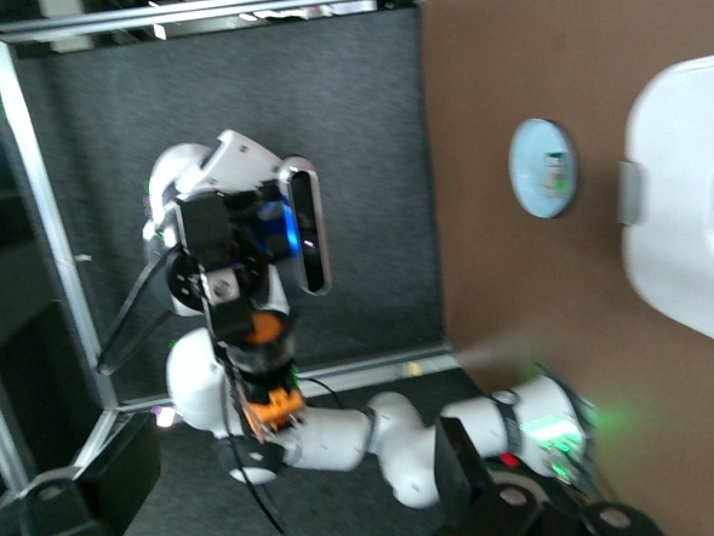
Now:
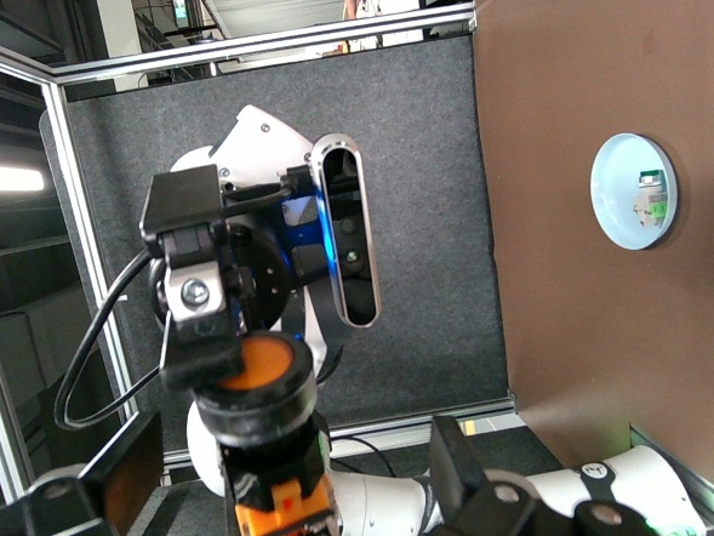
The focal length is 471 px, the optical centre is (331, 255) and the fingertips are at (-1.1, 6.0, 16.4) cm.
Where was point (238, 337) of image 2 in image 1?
[249, 314]
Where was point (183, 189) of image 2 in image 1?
[206, 220]
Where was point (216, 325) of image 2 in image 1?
[235, 306]
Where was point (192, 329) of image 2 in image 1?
[221, 309]
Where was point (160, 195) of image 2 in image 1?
[193, 226]
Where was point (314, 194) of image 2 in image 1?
[281, 200]
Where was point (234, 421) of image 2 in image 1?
[251, 357]
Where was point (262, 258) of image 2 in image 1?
[245, 249]
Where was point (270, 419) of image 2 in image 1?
[270, 357]
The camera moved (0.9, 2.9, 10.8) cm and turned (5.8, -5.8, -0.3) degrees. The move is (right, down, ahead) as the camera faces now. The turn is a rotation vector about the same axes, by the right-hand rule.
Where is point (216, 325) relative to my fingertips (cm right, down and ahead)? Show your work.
Match in image 1: (235, 306)
Lens distortion: small
Without the rotation = (235, 306) rotated by (-5.8, 5.8, 0.3) degrees = (282, 353)
Disparity in x = 282 - 216 = 66 px
Pixels from centre = 282 - 331 = -49 px
Depth = (focal length * move right - pixels from centre * move ahead) / disparity = (471 * 0.9 - (-49) * 10.8) / 66 = (423.9 - (-529.2)) / 66 = 953.1 / 66 = 14.4 cm
Right of the camera = (x - centre x) * depth / focal length = (216 - 331) * 14.4 / 471 = -3.5 cm
Down from the camera = (y - centre y) * depth / focal length = (325 - 255) * 14.4 / 471 = 2.1 cm
From the fingertips = (right, down, depth) - fingertips = (-3.5, 2.1, 14.4) - (-1.1, 6.0, 16.4) = (-2.4, -3.9, -2.0) cm
Between the fingers? no
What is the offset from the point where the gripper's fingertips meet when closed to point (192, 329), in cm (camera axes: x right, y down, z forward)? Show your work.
Match in image 1: (221, 309)
Lens distortion: small
Without the rotation = (221, 309) rotated by (-5.8, 5.8, 0.3) degrees = (269, 356)
Disparity in x = 269 - 192 = 77 px
Pixels from centre = 269 - 331 = -62 px
Depth = (focal length * move right - pixels from centre * move ahead) / disparity = (471 * 0.9 - (-62) * 10.8) / 77 = (423.9 - (-669.6)) / 77 = 1093.5 / 77 = 14.2 cm
Right of the camera = (x - centre x) * depth / focal length = (192 - 331) * 14.2 / 471 = -4.2 cm
Down from the camera = (y - centre y) * depth / focal length = (329 - 255) * 14.2 / 471 = 2.2 cm
From the fingertips = (right, down, depth) - fingertips = (-4.2, 2.2, 14.2) - (-1.1, 6.0, 16.4) = (-3.1, -3.8, -2.2) cm
Between the fingers? no
